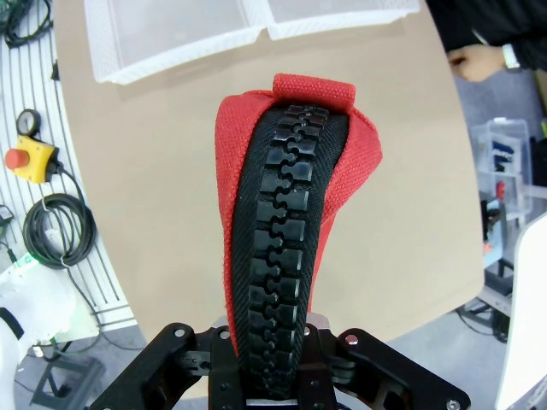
1. What's the distance to the surface at (455, 268) from the camera position (centimetres)?
47.4
2. What's the length of the vector from the red pouch at (291, 214) to the surface at (166, 291) (centimetres)?
40.6
3. Which of these two is further from the camera: the surface at (112, 146), the surface at (442, 397)?
surface at (112, 146)
